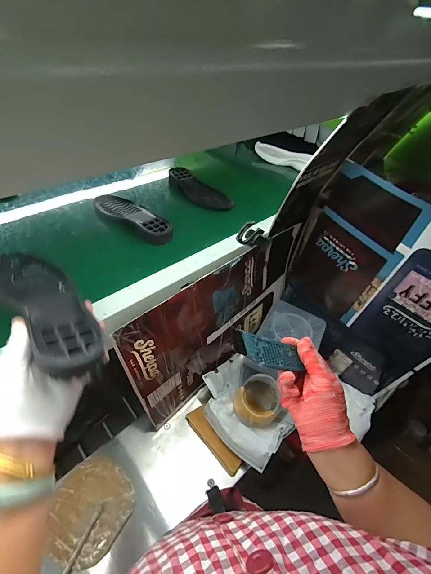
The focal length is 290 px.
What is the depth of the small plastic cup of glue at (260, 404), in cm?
62.8
